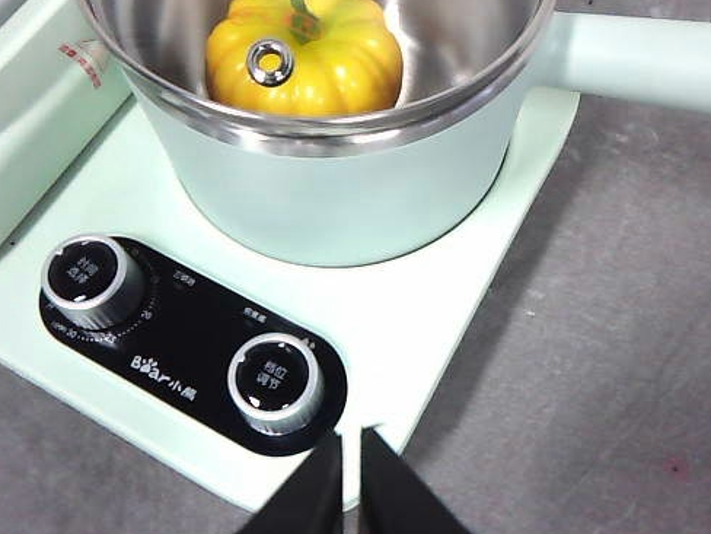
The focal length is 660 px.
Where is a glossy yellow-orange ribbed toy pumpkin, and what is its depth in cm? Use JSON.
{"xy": [303, 50], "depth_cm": 24.9}
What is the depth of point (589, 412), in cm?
29.9
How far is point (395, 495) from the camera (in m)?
0.094
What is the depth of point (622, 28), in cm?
23.3
